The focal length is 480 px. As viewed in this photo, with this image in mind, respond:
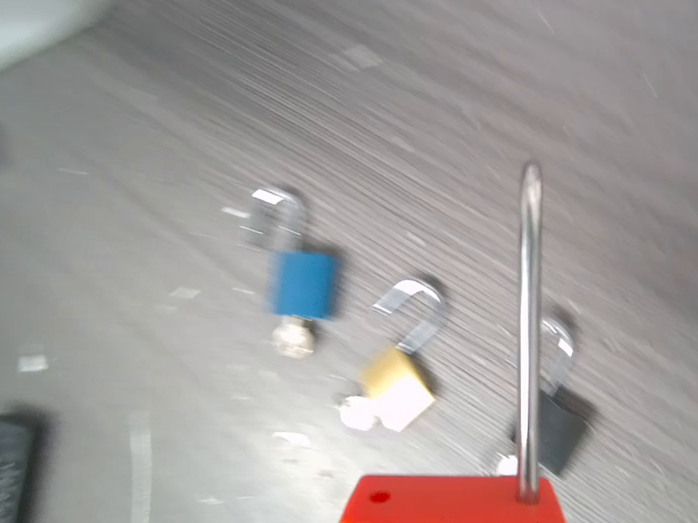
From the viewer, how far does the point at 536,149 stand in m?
0.247

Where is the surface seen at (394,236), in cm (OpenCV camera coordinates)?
(2.8, -1.3, 27.5)

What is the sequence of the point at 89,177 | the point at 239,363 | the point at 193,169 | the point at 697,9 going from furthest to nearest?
the point at 89,177, the point at 193,169, the point at 239,363, the point at 697,9

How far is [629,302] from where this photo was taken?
0.212m

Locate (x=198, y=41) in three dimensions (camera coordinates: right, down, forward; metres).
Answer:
(-0.095, -0.137, 0.363)

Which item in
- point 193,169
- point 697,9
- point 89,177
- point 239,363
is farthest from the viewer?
point 89,177

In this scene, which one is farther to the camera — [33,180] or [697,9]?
[33,180]

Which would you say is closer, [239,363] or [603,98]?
[603,98]

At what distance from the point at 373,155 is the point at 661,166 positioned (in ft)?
0.518

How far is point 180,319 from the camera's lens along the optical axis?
1.083 ft

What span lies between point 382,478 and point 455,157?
0.207m

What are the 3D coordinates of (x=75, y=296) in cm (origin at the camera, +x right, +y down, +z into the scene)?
(-17.8, 2.4, 37.2)

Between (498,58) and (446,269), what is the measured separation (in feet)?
0.382

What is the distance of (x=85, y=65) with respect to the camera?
40.6 centimetres

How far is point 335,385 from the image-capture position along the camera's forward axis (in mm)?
275

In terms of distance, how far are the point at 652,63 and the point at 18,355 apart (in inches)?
17.28

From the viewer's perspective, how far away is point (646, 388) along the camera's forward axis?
0.202 m

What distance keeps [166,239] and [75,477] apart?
15.5 centimetres

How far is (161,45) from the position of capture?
1.239 feet

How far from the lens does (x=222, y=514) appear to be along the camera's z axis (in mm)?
293

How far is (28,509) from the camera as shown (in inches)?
14.03

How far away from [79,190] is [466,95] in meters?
0.278

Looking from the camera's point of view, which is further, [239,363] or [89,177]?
[89,177]
